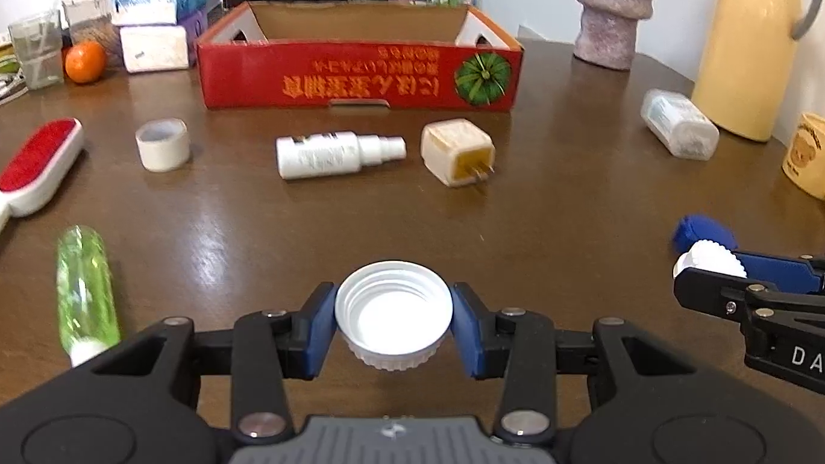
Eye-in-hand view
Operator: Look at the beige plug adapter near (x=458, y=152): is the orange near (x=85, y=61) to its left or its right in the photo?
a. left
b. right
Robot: a.
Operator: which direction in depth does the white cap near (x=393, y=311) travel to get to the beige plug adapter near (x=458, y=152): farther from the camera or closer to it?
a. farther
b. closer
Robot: a.
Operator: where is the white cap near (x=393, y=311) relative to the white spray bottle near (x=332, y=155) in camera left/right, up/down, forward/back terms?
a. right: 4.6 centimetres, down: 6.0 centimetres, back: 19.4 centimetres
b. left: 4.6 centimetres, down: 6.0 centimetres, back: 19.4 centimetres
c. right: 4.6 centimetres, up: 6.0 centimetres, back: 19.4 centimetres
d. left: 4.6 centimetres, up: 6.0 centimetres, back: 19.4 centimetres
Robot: a.
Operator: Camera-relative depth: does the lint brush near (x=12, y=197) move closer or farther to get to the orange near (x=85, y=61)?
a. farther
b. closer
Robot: a.
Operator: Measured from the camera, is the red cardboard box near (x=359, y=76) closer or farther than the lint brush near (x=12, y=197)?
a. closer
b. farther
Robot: b.
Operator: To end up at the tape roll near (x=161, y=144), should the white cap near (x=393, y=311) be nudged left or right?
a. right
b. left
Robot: b.
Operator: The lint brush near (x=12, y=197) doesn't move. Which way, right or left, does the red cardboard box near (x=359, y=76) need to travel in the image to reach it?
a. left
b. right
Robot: a.
